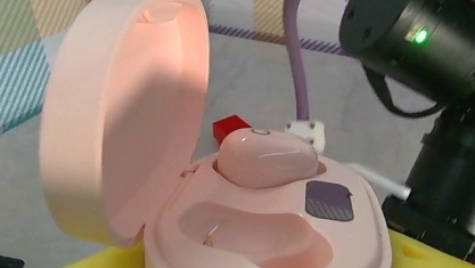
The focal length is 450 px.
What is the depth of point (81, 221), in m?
0.060
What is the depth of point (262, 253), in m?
0.066
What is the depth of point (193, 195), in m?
0.079
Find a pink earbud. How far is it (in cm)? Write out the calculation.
Location: (258, 159)
Edges: (218, 159), (317, 159)
Size in the image = 317 - 218 = 99 px
Physical size ≈ 2.0 cm
Distance = focal length × physical size / size in the image = 450 × 2.0 / 99 = 9.1 cm
